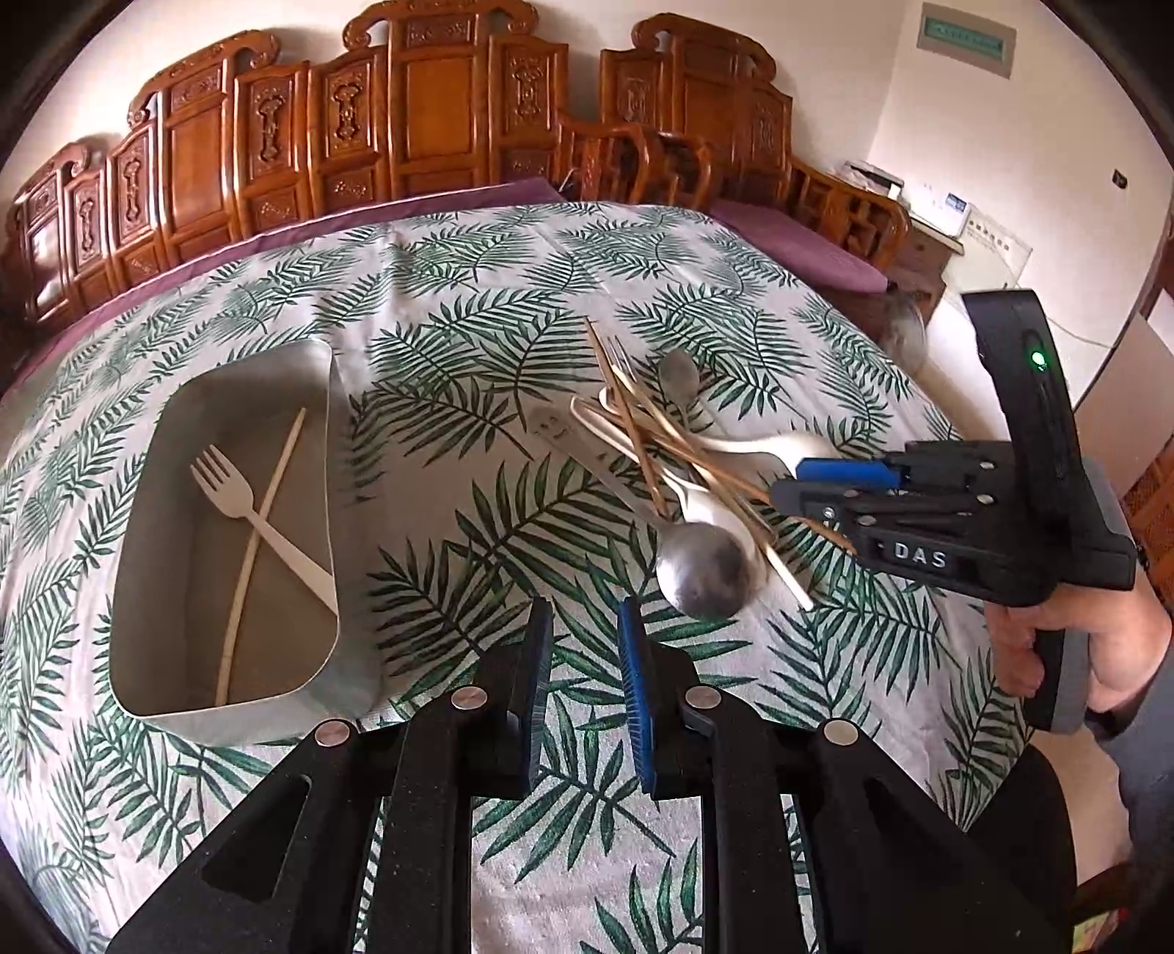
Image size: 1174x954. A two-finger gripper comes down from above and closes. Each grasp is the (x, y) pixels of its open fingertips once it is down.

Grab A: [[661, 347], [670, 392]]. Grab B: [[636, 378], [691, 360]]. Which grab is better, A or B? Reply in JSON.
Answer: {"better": "B", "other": "slips"}

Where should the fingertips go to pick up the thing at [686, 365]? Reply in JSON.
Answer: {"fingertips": [[642, 368], [711, 389]]}

